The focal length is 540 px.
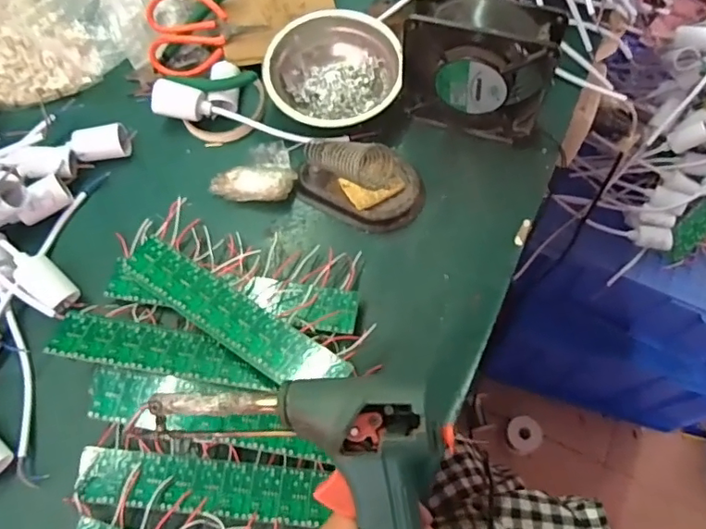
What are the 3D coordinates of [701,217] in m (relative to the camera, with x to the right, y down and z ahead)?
(0.493, -0.066, 0.756)

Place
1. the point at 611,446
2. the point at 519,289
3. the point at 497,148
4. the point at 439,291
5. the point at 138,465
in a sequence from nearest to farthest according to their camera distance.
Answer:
the point at 138,465
the point at 439,291
the point at 497,148
the point at 519,289
the point at 611,446

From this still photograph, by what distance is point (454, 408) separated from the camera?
0.40m

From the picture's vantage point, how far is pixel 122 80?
0.55 m

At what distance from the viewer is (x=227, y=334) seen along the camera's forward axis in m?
0.40

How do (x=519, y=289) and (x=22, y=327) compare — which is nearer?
(x=22, y=327)

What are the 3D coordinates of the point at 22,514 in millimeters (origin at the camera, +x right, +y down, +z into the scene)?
(-250, 189, 415)

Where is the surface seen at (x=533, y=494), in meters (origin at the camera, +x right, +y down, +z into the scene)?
(0.177, 0.225, 0.531)

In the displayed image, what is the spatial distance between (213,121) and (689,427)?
3.906ft

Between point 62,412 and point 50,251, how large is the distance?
135 millimetres

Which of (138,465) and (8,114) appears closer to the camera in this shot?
(138,465)

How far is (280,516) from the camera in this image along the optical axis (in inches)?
14.58

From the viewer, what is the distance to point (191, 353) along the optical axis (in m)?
0.40

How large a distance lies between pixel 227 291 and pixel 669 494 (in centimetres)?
113.1

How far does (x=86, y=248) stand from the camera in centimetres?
47.1

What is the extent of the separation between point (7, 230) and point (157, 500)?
27.1 cm

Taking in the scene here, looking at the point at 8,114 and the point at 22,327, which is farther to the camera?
the point at 8,114

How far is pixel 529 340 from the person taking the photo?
104.5 cm

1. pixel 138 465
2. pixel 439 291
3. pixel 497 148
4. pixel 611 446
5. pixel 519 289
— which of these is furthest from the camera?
pixel 611 446

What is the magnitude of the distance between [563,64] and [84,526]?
0.57 meters

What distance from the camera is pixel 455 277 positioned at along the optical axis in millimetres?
444

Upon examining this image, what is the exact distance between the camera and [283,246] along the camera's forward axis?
1.532ft

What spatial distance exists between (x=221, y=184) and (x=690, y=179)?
63.3 centimetres
